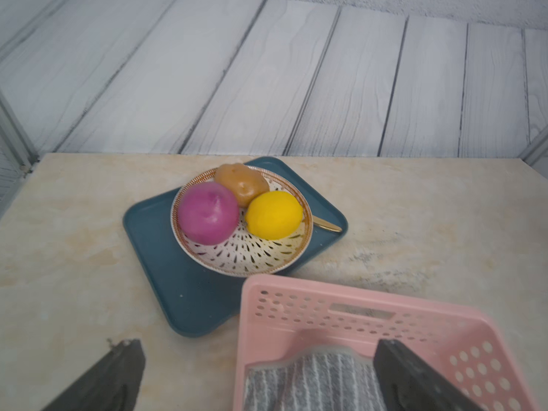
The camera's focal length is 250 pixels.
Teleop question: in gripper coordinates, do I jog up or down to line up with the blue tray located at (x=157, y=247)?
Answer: Move down.
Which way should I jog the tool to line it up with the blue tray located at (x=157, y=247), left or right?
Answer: Going by the photo, left.
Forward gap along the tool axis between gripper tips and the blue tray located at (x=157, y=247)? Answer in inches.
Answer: Looks like 8.6 inches.
